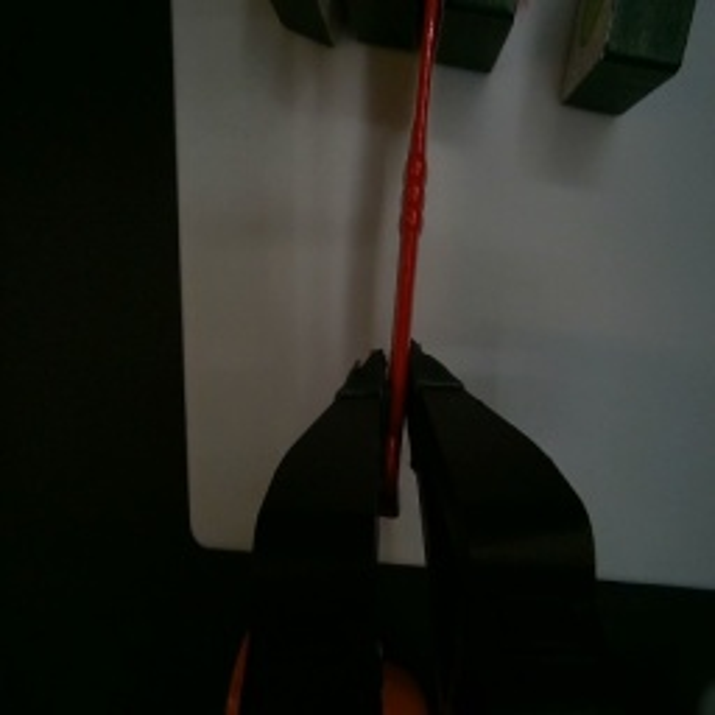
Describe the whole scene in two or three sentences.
The view is dim and looks past two black gripper jaws holding a slender red stick-like object with a few ridges along it. Beneath it is a white surface with a rounded corner, set against a very dark background. Several dark green block-like objects are partly visible along the top edge.
Can you tell how far the point at <414, 196> is from the camera? Tell me briefly.
111 mm.
Say the depth of the blocks at <473, 29>. Tell me briefly.
122 mm, roughly.
Say the depth of the surface at <110, 490>. Tell me briefly.
Somewhere near 184 mm.
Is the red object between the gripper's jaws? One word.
Yes
how far away is the surface at <562, 434> from the camera in this shot
Tell me briefly.
163 mm or so.
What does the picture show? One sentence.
A black gripper holds a thin, glossy red object over a white board, with dark green blocks at the top.
